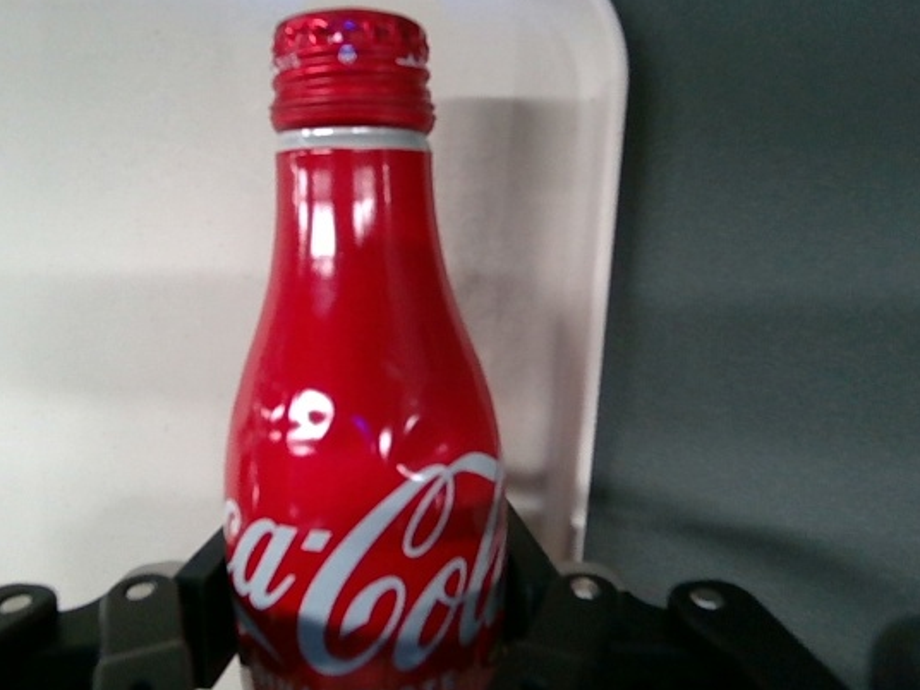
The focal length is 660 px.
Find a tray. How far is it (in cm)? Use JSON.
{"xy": [67, 139], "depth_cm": 18.7}
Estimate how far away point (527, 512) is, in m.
0.169
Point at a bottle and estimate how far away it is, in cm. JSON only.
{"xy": [364, 514], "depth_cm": 9.8}
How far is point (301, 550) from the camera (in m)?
0.100
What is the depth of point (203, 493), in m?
0.184
